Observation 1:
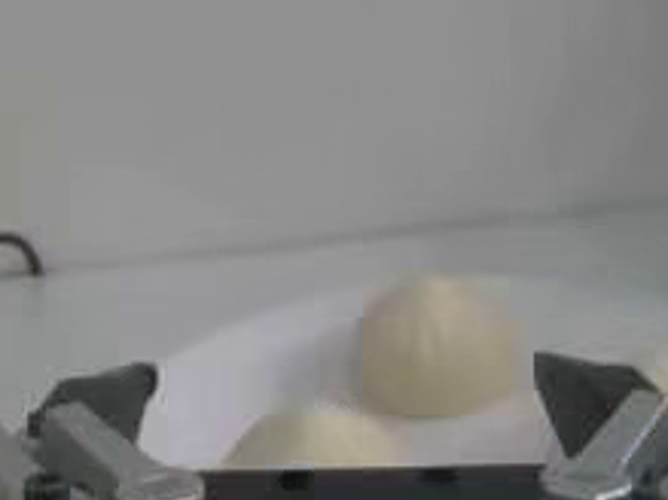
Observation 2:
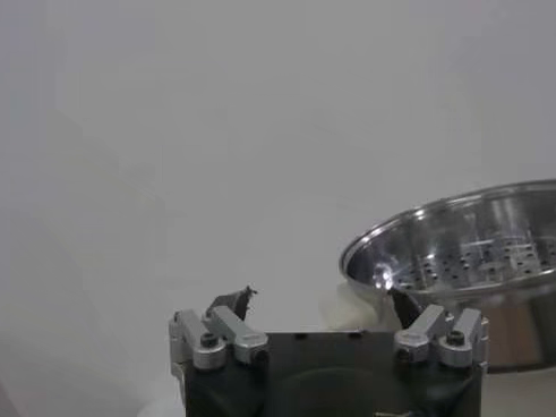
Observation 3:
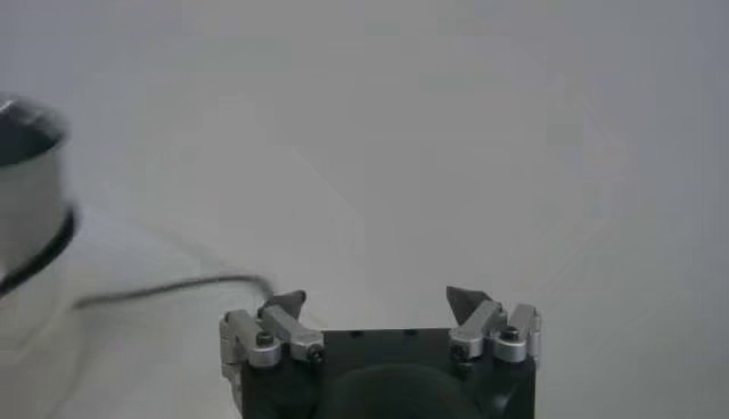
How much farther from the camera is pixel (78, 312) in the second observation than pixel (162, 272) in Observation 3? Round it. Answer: 17 centimetres
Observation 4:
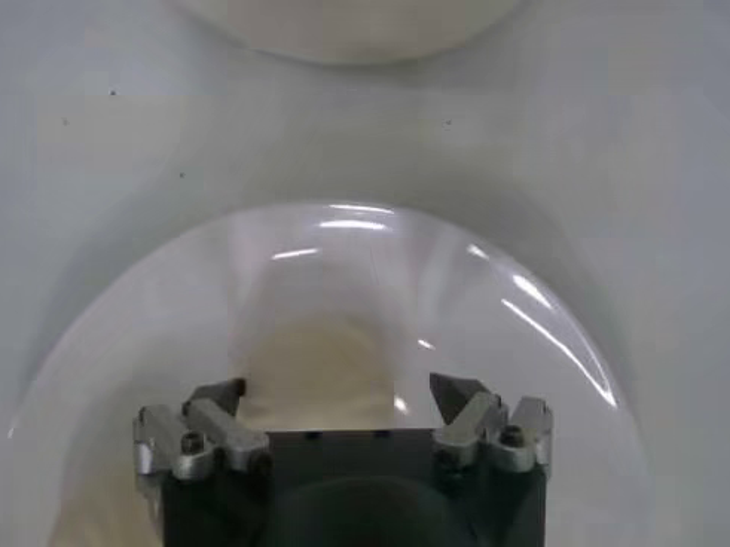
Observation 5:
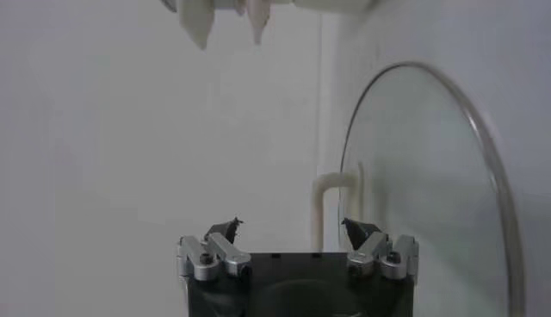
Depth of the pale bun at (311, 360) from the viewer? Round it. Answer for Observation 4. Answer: roughly 25 centimetres
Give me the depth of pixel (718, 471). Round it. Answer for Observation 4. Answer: roughly 29 centimetres
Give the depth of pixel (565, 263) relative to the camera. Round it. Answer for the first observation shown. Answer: roughly 64 centimetres
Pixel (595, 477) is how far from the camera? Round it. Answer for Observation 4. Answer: roughly 26 centimetres
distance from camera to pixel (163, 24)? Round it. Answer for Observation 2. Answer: roughly 62 centimetres
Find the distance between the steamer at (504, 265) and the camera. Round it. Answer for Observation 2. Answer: roughly 43 centimetres
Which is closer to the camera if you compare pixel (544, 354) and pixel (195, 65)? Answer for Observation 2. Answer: pixel (544, 354)
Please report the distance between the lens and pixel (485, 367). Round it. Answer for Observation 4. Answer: roughly 26 centimetres
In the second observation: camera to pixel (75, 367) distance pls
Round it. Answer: roughly 70 centimetres
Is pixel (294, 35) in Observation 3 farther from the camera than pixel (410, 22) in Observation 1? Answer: no
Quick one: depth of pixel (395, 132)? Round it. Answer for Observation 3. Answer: roughly 38 centimetres
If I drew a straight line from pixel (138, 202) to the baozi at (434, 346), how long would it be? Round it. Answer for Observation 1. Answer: roughly 29 centimetres
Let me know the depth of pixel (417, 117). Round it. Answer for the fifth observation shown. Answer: roughly 21 centimetres
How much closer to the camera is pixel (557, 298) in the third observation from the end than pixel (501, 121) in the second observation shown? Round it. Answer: 34 centimetres
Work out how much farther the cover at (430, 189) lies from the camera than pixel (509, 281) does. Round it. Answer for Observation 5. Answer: roughly 7 centimetres
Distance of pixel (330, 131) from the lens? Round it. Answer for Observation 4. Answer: roughly 28 centimetres
